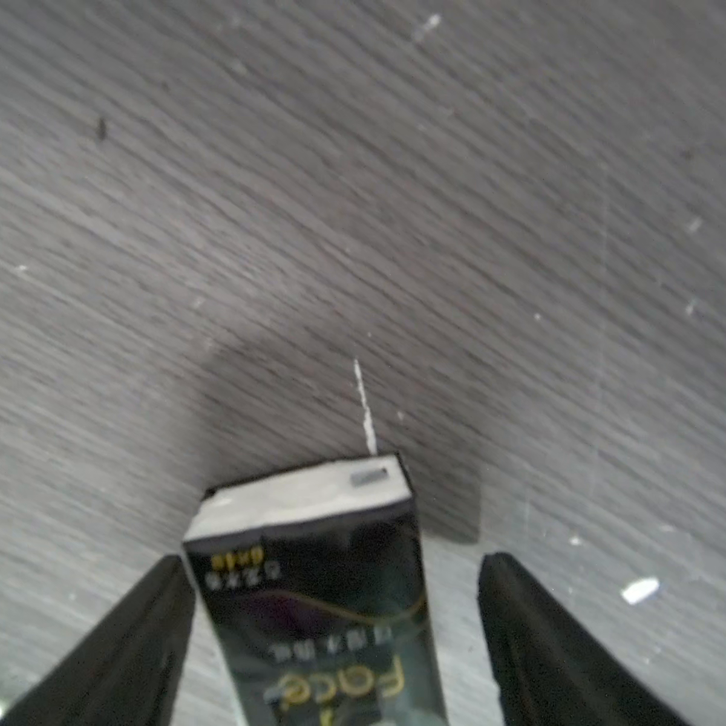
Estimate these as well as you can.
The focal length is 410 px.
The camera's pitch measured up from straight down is 19 degrees.
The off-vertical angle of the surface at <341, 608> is 85 degrees.
